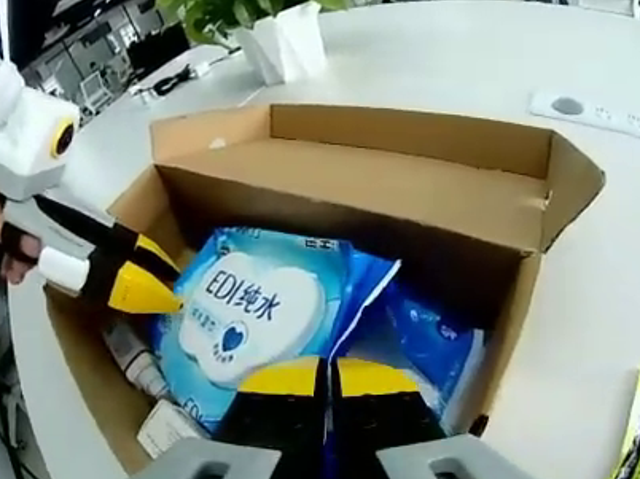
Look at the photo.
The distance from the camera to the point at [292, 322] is 0.149 m.
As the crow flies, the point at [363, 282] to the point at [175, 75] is 0.962 m.
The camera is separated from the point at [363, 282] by 0.136 m.
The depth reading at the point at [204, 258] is 0.219 m.
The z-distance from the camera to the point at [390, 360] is 0.140 m.
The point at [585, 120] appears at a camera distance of 0.256 m.
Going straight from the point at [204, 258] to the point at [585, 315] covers 0.251 m.
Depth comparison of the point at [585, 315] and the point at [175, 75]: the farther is the point at [175, 75].
